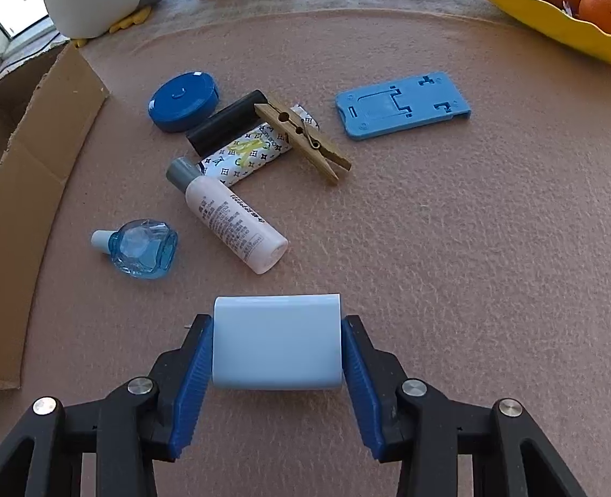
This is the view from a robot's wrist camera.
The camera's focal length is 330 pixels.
In camera coordinates, the pink bottle at x=235, y=219 has a depth of 0.143 metres.
Looking through the camera, the clothespin at x=302, y=138 is about 0.160 metres away.
The front-to-back separation from the table at x=491, y=267 back to the round blue tin at x=182, y=100 is 0.050 metres.
The camera is separated from the cardboard box at x=21, y=197 by 0.150 metres.
Subtracting the depth of the pale blue block at x=276, y=343 from that of the small blue bottle at x=140, y=248 gives 0.042 metres.
As far as I can tell, the surface at x=219, y=106 is 0.202 metres from the camera.
Along the viewing axis, the surface at x=494, y=23 lies beyond the surface at x=162, y=363 by 0.126 metres.
For the blue phone stand at x=402, y=105 versus the surface at x=451, y=336, the deeper object is the blue phone stand at x=402, y=105.
